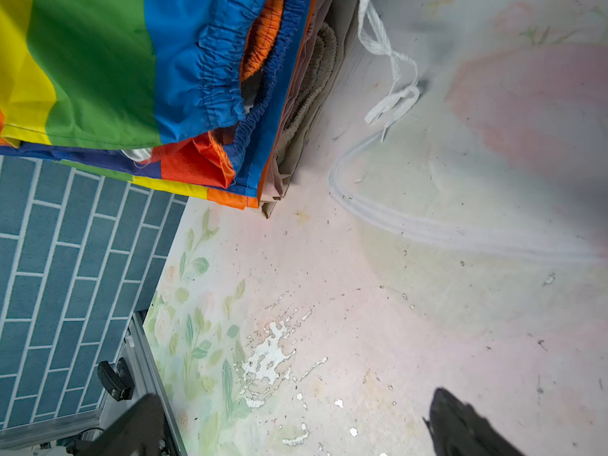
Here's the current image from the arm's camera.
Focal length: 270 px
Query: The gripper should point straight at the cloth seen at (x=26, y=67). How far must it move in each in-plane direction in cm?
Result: 14.9 left, 10.3 up
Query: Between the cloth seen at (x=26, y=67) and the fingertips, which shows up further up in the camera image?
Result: the cloth seen at (x=26, y=67)
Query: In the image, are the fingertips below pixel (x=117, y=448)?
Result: no
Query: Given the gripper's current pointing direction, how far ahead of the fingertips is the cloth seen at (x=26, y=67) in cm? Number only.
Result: 12.3
